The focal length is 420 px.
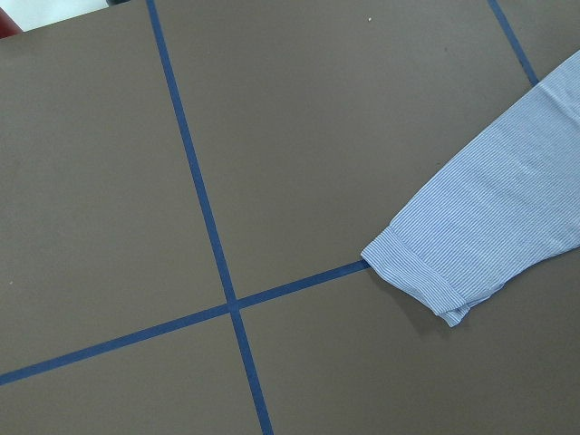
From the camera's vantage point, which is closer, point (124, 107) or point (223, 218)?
point (223, 218)

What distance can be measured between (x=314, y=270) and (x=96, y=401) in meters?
0.251

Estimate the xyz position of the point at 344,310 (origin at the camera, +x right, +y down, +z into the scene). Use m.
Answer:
(0.055, 0.092, 0.428)

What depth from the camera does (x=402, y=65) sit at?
1.614 feet

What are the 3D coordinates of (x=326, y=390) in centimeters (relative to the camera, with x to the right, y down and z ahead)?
(3.5, 16.6, 41.0)

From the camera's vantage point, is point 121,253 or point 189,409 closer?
point 189,409

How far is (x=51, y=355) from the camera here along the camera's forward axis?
424mm

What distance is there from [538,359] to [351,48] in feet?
1.281

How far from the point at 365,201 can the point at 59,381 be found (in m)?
0.361

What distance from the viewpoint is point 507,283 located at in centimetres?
43.0

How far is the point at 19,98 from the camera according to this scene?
0.495 m

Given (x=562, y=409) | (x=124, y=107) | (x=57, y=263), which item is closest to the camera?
(x=562, y=409)

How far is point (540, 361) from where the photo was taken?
411 millimetres

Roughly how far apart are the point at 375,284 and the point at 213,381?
0.189 meters

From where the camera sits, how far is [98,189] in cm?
46.5

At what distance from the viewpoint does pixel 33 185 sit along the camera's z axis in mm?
469

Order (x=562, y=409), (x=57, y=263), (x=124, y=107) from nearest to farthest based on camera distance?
(x=562, y=409)
(x=57, y=263)
(x=124, y=107)

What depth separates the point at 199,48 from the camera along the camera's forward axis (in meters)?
0.505

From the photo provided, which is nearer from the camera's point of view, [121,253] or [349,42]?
[121,253]

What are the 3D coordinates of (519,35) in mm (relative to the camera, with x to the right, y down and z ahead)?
(272, -218, 497)

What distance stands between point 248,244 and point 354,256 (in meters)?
0.112

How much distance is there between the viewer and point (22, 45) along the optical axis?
0.513 meters

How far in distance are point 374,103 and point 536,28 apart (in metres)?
0.219
